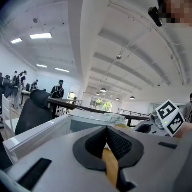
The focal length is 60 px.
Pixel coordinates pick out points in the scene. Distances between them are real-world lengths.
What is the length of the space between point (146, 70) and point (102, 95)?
4.535 meters

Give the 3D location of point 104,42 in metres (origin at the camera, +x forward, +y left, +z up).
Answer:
(2.180, -0.299, 2.487)

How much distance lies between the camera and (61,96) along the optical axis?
190.8cm

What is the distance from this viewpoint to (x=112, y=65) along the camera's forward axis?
354.4 centimetres

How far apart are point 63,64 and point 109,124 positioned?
5807 millimetres

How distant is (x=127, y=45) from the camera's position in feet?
4.622

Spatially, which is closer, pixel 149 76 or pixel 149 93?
pixel 149 76

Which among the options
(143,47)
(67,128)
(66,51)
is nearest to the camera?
(67,128)

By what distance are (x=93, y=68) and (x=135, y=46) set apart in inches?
133.87

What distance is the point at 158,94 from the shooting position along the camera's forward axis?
3.498 metres

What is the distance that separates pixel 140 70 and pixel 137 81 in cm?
143.4

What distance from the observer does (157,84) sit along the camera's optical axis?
10.461 ft

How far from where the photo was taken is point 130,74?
381.4 cm

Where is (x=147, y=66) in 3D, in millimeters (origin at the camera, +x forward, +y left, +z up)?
(2435, -2960, 1827)

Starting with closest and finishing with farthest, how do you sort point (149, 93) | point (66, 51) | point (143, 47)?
point (143, 47) → point (66, 51) → point (149, 93)

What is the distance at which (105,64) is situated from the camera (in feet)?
12.380

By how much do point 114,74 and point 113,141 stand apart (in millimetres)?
5097

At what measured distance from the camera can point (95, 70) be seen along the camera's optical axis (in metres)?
4.618

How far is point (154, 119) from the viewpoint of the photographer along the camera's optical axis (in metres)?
0.125

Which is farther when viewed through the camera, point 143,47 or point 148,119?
point 143,47

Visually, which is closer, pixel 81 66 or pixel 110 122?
pixel 110 122

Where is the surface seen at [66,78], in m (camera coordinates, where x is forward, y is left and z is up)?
(5.102, 2.739, 1.536)

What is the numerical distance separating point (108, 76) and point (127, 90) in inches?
110.13
